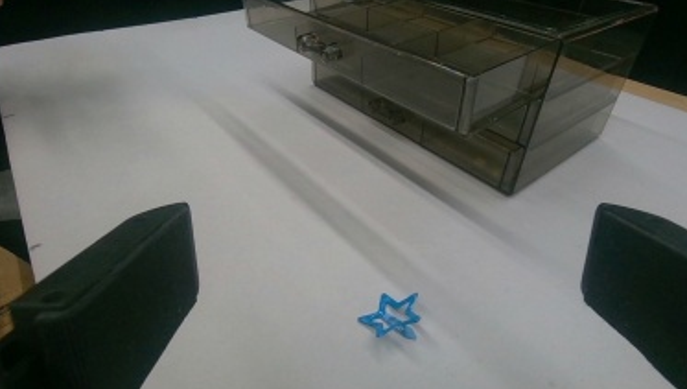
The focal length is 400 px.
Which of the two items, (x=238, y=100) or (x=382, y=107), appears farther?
(x=238, y=100)

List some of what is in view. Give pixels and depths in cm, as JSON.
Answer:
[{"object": "blue star", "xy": [391, 316], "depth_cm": 19.4}]

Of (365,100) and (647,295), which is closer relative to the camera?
(647,295)

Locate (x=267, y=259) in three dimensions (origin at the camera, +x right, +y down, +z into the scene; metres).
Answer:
(-0.042, 0.036, 0.223)

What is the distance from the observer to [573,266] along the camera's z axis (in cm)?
21.9

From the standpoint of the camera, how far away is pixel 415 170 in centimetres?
28.9

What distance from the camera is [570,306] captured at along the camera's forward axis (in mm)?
199

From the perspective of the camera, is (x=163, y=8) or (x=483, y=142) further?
(x=163, y=8)

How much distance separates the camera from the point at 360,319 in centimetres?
19.2

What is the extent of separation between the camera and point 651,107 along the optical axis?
37.5 centimetres

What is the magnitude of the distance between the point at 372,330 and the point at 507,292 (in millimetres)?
74

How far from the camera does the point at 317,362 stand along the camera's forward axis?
17.7 cm

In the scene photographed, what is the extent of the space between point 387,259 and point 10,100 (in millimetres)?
389

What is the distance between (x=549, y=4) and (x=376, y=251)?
0.775ft

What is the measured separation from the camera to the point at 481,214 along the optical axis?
25.2 centimetres

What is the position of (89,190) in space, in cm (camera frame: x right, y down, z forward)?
(-17.1, -0.3, 26.9)

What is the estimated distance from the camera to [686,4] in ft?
4.505

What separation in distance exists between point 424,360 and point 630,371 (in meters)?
0.089
